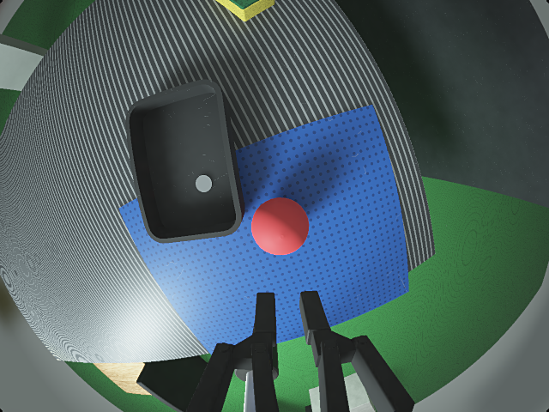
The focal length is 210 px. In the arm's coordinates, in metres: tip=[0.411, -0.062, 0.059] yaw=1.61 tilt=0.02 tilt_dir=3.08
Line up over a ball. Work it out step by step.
Ball: at (280, 226)
Where the gripper would land: (279, 237)
Error right in the image ≈ 0.001 m
Error up in the image ≈ 0.012 m
Image right, in the arm's axes = (cos(yaw), sin(yaw)) = (cos(1.61), sin(1.61)) = (-0.039, 0.999)
Image up, in the arm's axes = (-sin(yaw), cos(yaw)) = (-0.999, -0.039)
Move = error right × image right + error up × image up = 0.001 × (-0.039, 0.999) + 0.012 × (-0.999, -0.039) = (-0.012, 0.001) m
Target = tip + move = (0.411, -0.062) + (-0.012, 0.001) = (0.399, -0.061) m
Distance to move = √((-0.012)² + 0.001²) = 0.012 m
Already lined up (within 0.02 m)? 0.012 < 0.02, so yes
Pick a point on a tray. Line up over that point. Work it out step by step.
Tray: at (183, 154)
Where the gripper would land: (279, 237)
Error right in the image ≈ -0.121 m
Error up in the image ≈ 0.088 m
Image right, in the arm's axes = (cos(yaw), sin(yaw)) = (cos(1.61), sin(1.61)) = (-0.039, 0.999)
Image up, in the arm's axes = (-sin(yaw), cos(yaw)) = (-0.999, -0.039)
Move = error right × image right + error up × image up = -0.121 × (-0.039, 0.999) + 0.088 × (-0.999, -0.039) = (-0.083, -0.124) m
Target = tip + move = (0.411, -0.062) + (-0.083, -0.124) = (0.328, -0.186) m
Distance to move = √((-0.083)² + (-0.124)²) = 0.149 m
Already lined up (within 0.02 m)? 0.149 ≥ 0.02, so no
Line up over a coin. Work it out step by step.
Coin: at (203, 183)
Where the gripper would land: (279, 237)
Error right in the image ≈ -0.093 m
Error up in the image ≈ 0.050 m
Image right, in the arm's axes = (cos(yaw), sin(yaw)) = (cos(1.61), sin(1.61)) = (-0.039, 0.999)
Image up, in the arm's axes = (-sin(yaw), cos(yaw)) = (-0.999, -0.039)
Move = error right × image right + error up × image up = -0.093 × (-0.039, 0.999) + 0.050 × (-0.999, -0.039) = (-0.046, -0.095) m
Target = tip + move = (0.411, -0.062) + (-0.046, -0.095) = (0.365, -0.157) m
Distance to move = √((-0.046)² + (-0.095)²) = 0.106 m
Already lined up (within 0.02 m)? 0.106 ≥ 0.02, so no
